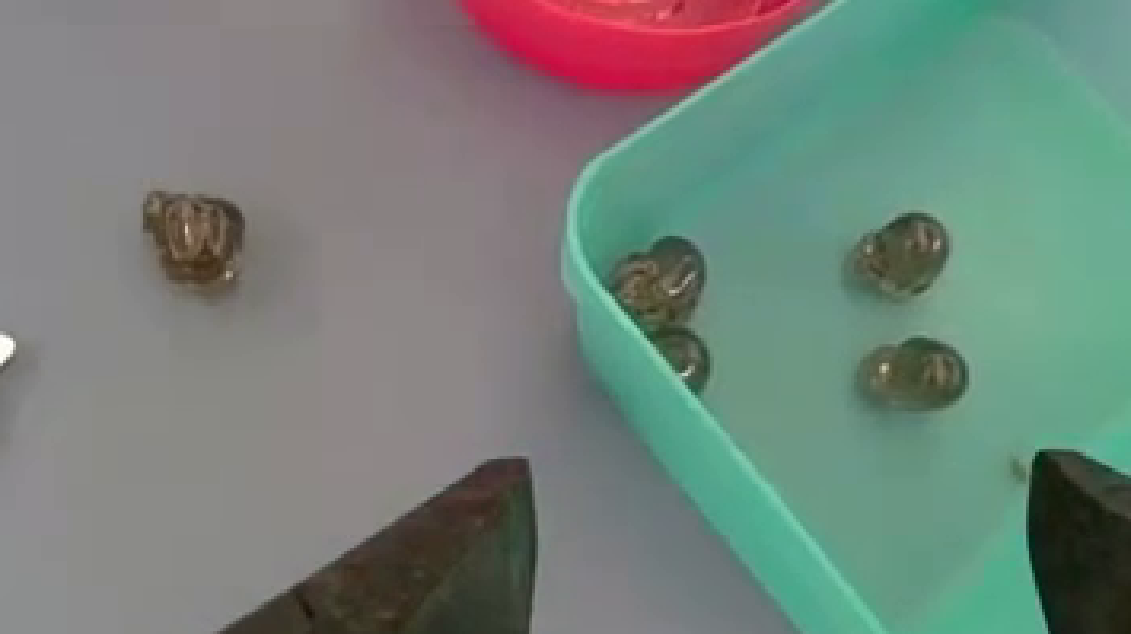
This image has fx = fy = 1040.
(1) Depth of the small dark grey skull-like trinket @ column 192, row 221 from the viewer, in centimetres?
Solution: About 22.7 cm.
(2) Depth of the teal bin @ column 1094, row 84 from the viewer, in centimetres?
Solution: About 29.7 cm.
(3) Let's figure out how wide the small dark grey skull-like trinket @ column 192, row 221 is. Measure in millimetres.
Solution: About 19 mm.
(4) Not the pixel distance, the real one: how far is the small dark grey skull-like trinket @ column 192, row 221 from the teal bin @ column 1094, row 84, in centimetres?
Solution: About 24.3 cm.
